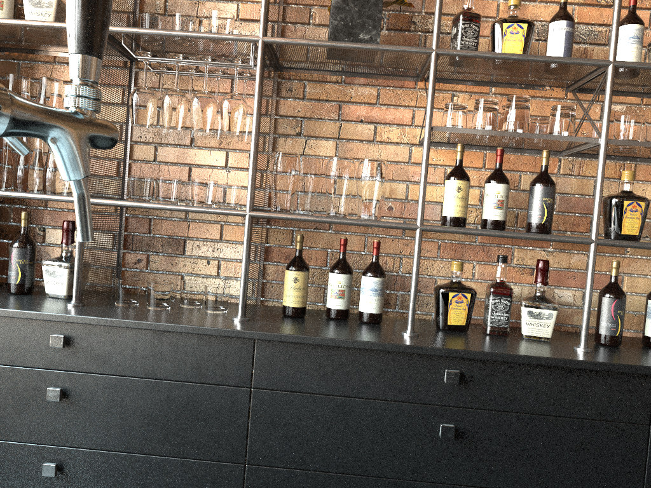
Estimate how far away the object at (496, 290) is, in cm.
200.1
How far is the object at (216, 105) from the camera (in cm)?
209.0
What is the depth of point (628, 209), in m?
1.92
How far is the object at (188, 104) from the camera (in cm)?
209.4
